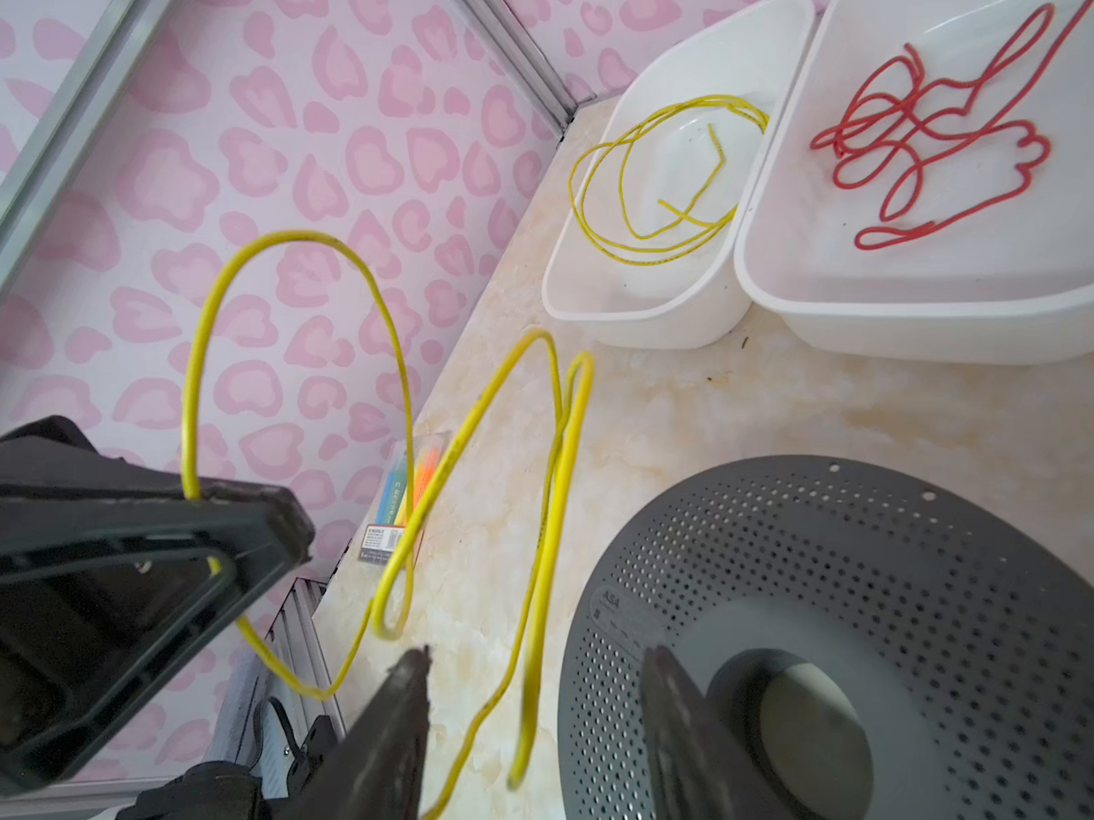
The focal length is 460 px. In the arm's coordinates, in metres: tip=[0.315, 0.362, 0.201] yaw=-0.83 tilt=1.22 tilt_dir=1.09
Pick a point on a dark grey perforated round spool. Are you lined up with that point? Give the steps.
Dark grey perforated round spool: pixel (1052, 707)
Going straight down, the gripper lands at: (811, 718)
Gap right in the image ≈ 0.079 m
Gap up in the image ≈ -0.004 m
Image right, in the arm's axes = (cos(yaw), sin(yaw)) = (cos(-0.83), sin(-0.83)) = (0.675, -0.738)
Image up, in the arm's axes = (-sin(yaw), cos(yaw)) = (0.738, 0.675)
Move = gap right * image right + gap up * image up = 0.079 * (0.675, -0.738) + (-0.004) * (0.738, 0.675) = (0.050, -0.061) m
Target = tip + move = (0.315, 0.362) + (0.050, -0.061) = (0.365, 0.301) m
Distance to move = sqrt(0.050^2 + (-0.061)^2) = 0.079 m
Lined up (within 0.02 m)? 0.079 >= 0.02, so no
